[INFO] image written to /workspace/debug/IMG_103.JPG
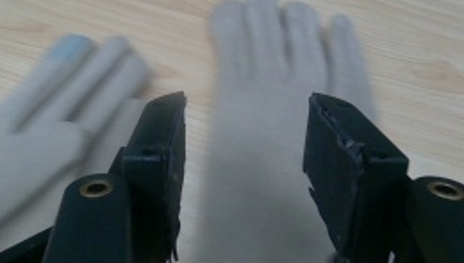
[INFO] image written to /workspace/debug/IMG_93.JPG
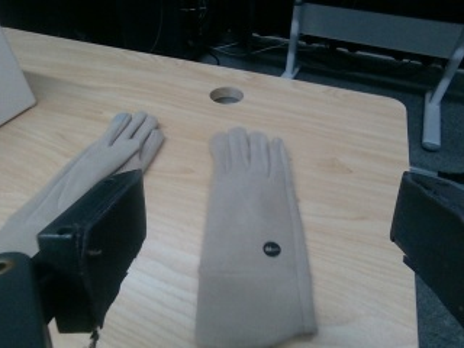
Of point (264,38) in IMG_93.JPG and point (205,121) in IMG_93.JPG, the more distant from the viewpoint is point (264,38) in IMG_93.JPG.
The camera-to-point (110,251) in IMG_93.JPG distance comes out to 74 millimeters.
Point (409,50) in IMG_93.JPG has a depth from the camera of 1471 millimeters.
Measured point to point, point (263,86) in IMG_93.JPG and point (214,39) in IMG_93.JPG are 1695 millimeters apart.
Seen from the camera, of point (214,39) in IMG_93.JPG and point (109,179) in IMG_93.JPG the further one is point (214,39) in IMG_93.JPG.
